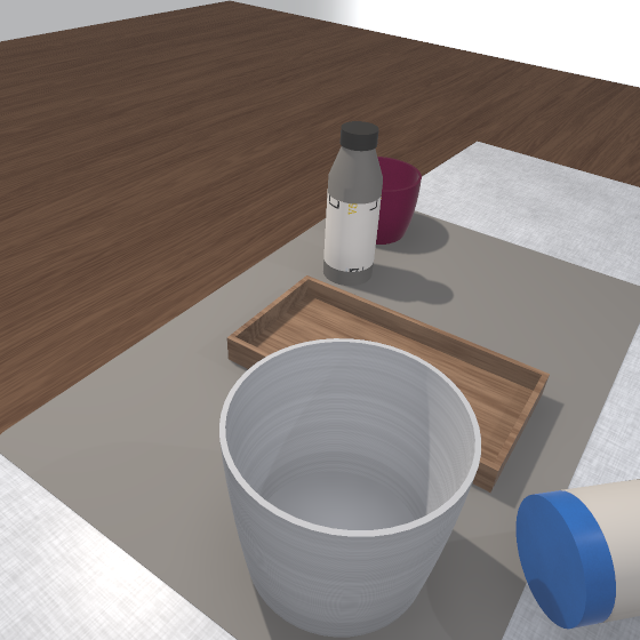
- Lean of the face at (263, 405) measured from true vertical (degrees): 4
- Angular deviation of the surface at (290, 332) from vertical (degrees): 90
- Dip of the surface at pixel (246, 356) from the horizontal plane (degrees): 90
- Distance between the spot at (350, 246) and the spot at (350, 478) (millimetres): 216
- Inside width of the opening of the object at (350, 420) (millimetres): 113
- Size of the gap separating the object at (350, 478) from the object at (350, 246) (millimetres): 198
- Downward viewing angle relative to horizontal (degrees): 38
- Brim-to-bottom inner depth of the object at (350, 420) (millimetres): 98
